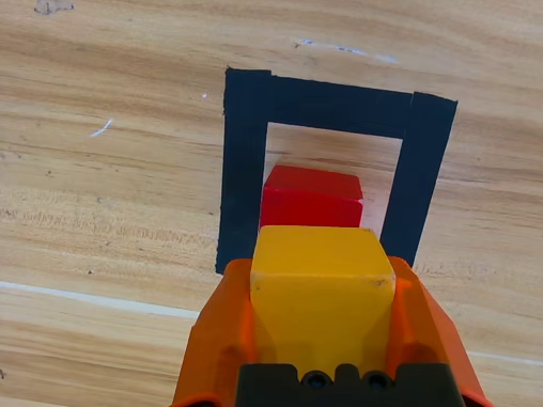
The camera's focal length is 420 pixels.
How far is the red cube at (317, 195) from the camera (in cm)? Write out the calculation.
Actual size ≈ 4.0 cm
Edges: (262, 197), (361, 194)
Size in the image = sqrt((361 - 262)^2 + (197 - 194)^2) = 99 px
Depth = focal length * actual size / size in the image = 420 * 4.0 / 99 = 17.0 cm
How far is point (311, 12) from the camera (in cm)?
17.3
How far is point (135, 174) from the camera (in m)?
0.21
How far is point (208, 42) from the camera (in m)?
0.18
